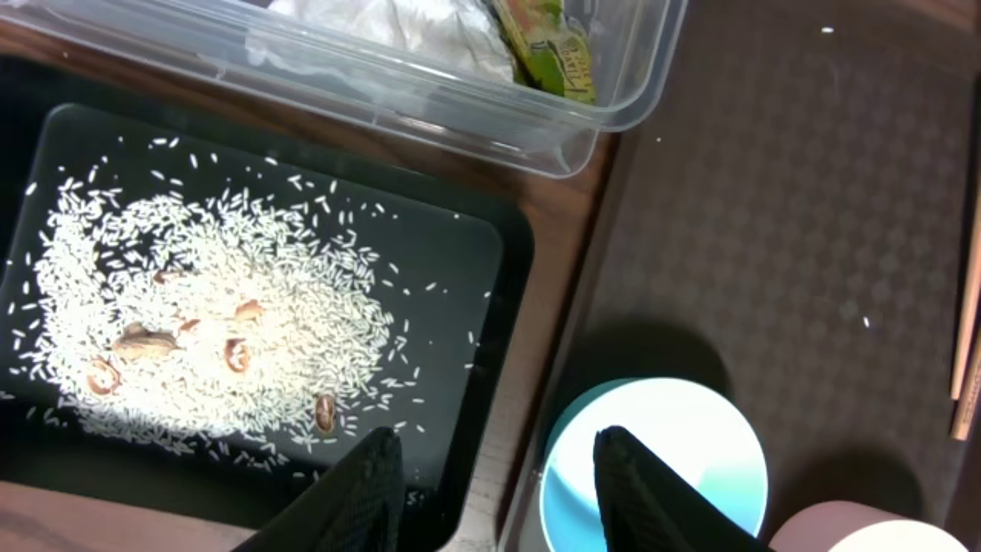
Question: Would a 10 inches advance of the TCP along its approach vector fall short of the black tray at 454,239? (yes/no)
Answer: no

Question: Report the distance the bowl at 676,414 lies ahead of the fingertips along the gripper's heading.
Answer: around 6.0 inches

Question: does the gripper's pointing line pass within 0.6 inches of the black tray at 454,239
(yes/no)
Answer: no

Question: Sideways adjustment for the bowl at 676,414?
Answer: 4.2 inches right

